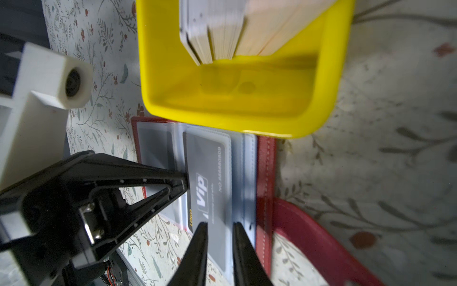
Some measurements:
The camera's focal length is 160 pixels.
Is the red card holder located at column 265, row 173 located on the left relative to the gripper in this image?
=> No
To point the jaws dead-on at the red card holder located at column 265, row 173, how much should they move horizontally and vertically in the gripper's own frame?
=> 1.0 inches to the right, then 1.2 inches up
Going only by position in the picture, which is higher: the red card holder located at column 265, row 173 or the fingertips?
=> The red card holder located at column 265, row 173
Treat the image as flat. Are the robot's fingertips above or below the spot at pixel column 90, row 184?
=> Below
